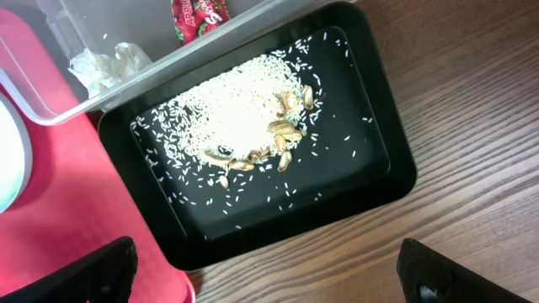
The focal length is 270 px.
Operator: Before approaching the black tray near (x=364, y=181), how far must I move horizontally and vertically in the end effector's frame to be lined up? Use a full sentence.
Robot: In the tool frame, pointing the fingers straight at the black tray near (x=364, y=181) calls for a shift of 10.4 cm right and 8.2 cm down.
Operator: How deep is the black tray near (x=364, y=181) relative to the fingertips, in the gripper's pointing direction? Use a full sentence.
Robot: The gripper's remaining advance to be level with the black tray is 18.4 cm.
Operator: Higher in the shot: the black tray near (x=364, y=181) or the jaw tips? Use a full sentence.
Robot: In the shot, the black tray near (x=364, y=181) appears higher than the jaw tips.
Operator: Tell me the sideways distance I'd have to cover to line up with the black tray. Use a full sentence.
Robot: The horizontal offset in the image from the tool tip to the black tray is 10.4 cm right.
